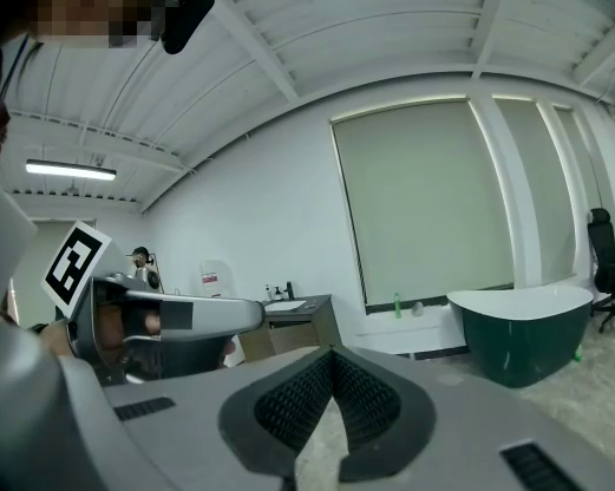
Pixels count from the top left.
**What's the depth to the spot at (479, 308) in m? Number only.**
1.02

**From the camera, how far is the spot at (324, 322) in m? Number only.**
1.37

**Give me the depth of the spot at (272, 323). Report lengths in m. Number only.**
1.37

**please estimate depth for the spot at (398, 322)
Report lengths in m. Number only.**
1.41

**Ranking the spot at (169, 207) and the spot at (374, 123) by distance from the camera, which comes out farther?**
spot at (169, 207)

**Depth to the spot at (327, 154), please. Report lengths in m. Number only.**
1.67

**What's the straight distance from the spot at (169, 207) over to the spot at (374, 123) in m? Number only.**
3.54

